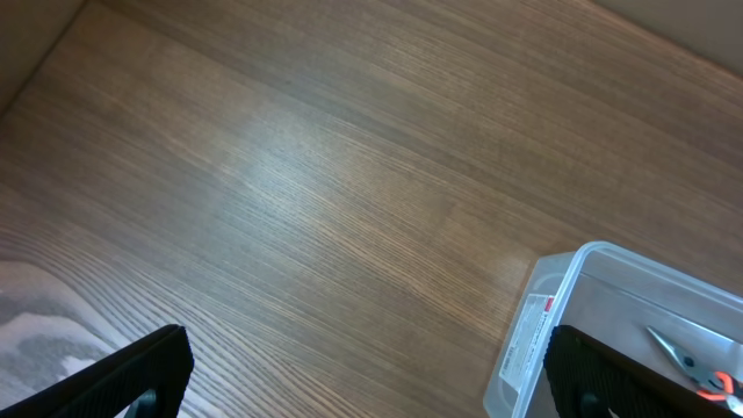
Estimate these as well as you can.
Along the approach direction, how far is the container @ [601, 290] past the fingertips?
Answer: 23.3 centimeters or so.
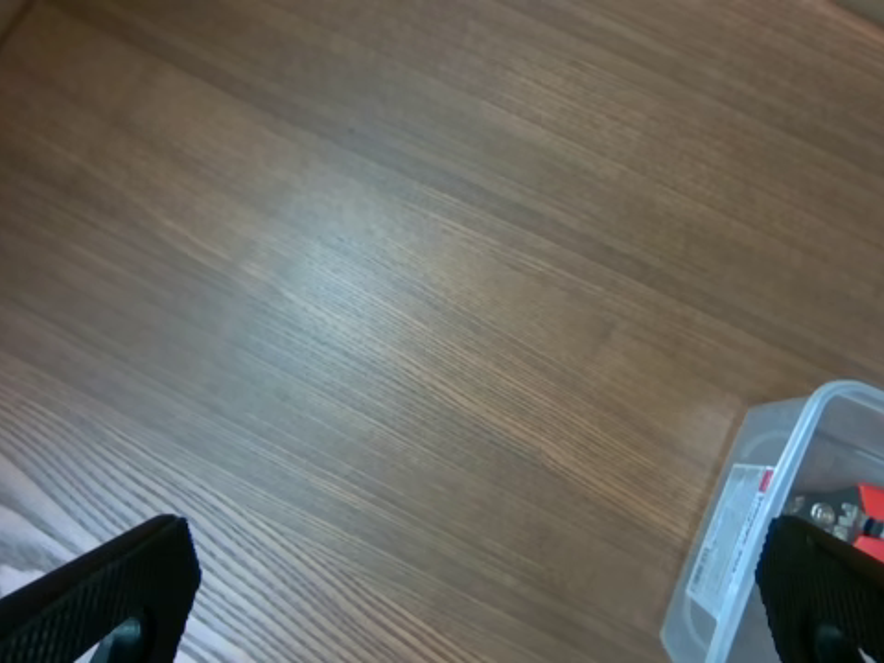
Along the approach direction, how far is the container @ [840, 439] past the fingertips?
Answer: 23.9 centimeters or so.
